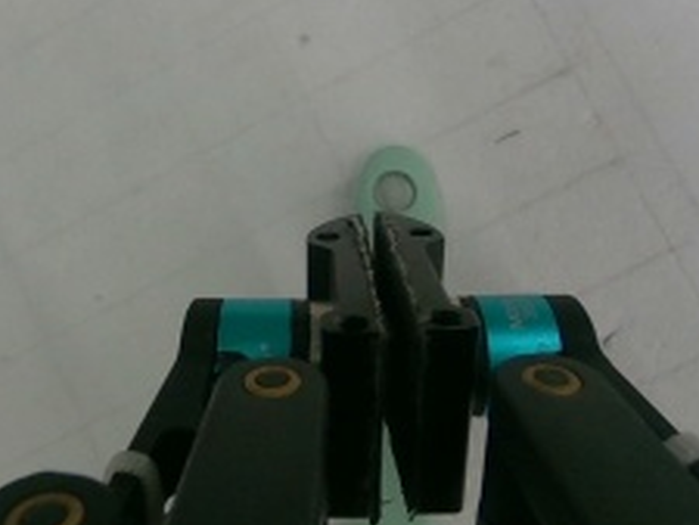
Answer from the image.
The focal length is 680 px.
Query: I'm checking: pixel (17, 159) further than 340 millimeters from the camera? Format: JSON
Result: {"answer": false}
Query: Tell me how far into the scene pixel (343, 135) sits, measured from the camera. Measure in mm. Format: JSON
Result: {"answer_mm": 134}
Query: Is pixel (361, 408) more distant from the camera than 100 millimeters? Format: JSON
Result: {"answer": false}
